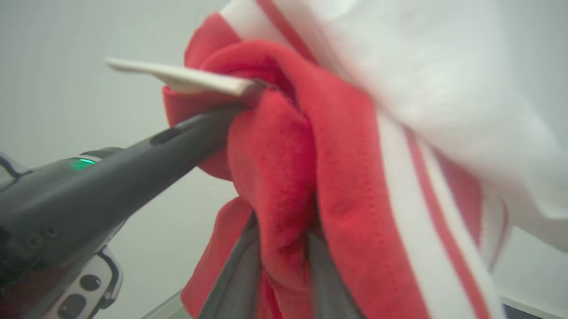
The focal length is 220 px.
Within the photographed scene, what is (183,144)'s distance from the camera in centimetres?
7.4

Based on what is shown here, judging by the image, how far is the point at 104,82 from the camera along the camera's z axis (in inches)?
19.30

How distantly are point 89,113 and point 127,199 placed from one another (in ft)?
1.989

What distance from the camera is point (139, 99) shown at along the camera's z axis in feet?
1.706

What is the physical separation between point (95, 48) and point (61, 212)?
62.5 cm

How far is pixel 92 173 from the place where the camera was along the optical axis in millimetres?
65

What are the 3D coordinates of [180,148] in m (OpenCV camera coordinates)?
(-0.035, -0.010, 0.074)

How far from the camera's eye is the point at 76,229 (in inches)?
2.64

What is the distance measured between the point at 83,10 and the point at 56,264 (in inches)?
25.92

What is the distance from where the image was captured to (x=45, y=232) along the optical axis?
0.065 meters

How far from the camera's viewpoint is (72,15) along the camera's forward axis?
44.4 centimetres

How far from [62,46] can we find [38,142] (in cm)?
22.2

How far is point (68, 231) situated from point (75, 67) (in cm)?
62.6

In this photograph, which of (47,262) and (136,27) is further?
(136,27)

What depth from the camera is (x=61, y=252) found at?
0.226 feet

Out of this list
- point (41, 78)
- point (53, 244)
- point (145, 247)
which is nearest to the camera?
point (53, 244)

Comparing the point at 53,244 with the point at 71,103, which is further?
the point at 71,103

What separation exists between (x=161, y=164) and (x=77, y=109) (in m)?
0.617

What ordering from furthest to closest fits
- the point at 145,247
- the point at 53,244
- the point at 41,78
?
the point at 145,247
the point at 41,78
the point at 53,244

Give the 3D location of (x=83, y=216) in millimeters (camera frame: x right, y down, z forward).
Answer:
(-62, 12, 66)

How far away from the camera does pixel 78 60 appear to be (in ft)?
1.540

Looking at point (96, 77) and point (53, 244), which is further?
point (96, 77)

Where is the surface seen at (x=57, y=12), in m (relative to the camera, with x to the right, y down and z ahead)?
(-0.484, -0.353, 0.432)
